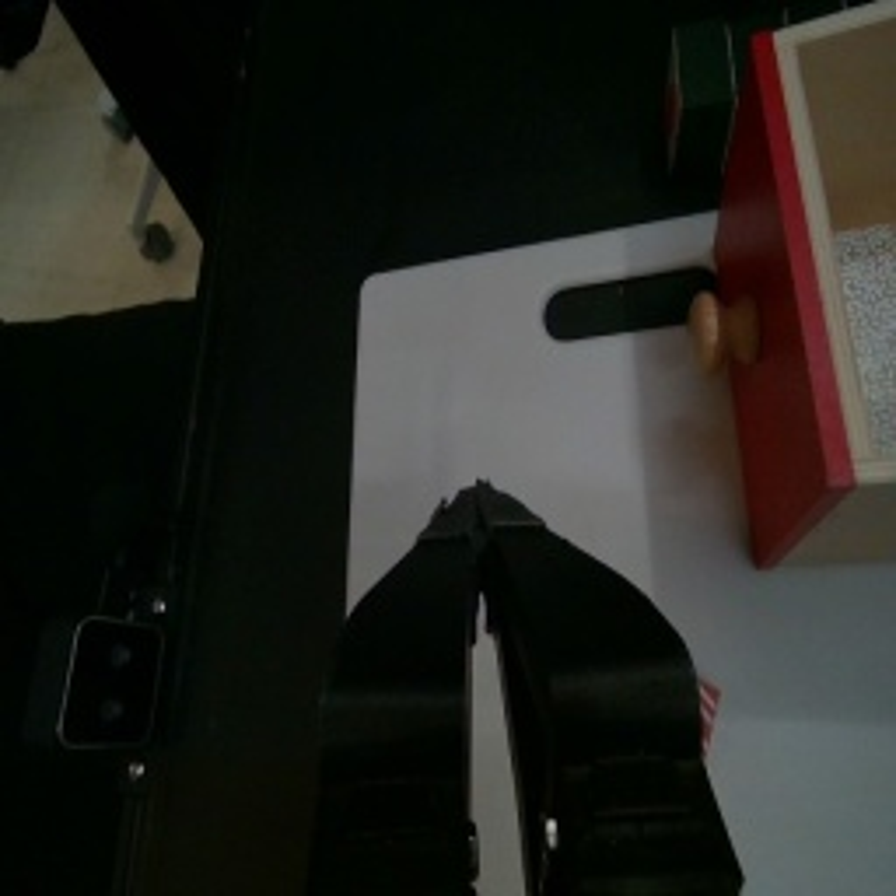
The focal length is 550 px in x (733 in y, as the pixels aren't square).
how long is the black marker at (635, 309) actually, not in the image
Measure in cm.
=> 7.4 centimeters
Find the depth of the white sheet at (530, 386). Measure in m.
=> 0.268 meters
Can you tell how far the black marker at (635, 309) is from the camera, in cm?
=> 26.6 centimeters
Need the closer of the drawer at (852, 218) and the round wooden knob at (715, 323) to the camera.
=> the round wooden knob
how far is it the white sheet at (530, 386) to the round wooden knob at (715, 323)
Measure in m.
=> 0.093 meters
